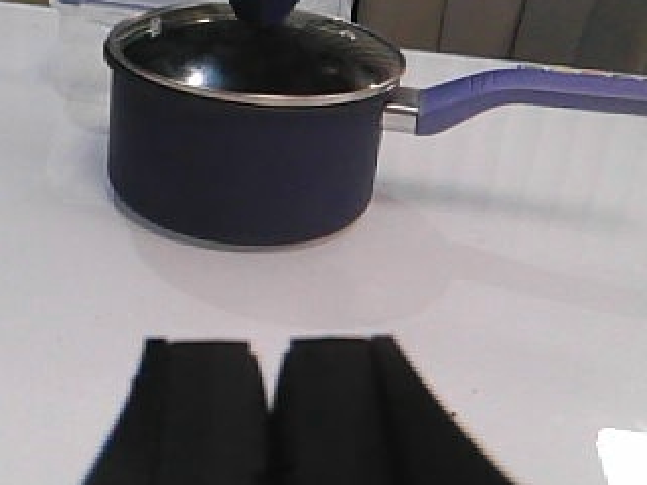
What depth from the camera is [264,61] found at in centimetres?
55.4

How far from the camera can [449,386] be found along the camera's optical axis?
465mm

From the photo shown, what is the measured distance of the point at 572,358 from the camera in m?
0.500

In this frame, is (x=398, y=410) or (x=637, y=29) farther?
(x=637, y=29)

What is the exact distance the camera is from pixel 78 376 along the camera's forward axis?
0.430 metres

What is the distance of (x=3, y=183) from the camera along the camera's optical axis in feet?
1.893

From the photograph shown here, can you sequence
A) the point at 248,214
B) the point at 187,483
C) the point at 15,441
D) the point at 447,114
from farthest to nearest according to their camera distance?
the point at 447,114 → the point at 248,214 → the point at 15,441 → the point at 187,483

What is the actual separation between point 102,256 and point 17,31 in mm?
386

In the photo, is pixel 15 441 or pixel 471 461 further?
pixel 15 441

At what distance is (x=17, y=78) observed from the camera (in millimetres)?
726

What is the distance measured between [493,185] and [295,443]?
58.3 cm

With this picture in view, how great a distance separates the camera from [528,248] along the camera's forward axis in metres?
0.596

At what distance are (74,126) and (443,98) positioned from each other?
0.834 ft

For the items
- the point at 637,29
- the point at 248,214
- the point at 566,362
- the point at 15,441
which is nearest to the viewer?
the point at 15,441

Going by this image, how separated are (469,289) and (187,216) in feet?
0.510

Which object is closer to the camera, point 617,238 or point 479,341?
point 479,341

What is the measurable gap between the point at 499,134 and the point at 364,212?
200 mm

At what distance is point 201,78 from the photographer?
53.4 cm

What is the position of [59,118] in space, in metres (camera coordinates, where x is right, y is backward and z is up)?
(-0.182, -0.673, 0.085)

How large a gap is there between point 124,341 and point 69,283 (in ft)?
0.183

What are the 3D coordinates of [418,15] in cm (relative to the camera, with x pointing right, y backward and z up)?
(15.7, -162.7, 37.3)

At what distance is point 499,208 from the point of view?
0.638 metres

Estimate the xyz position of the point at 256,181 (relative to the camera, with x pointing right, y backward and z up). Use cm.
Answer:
(-3.5, -52.3, 3.2)
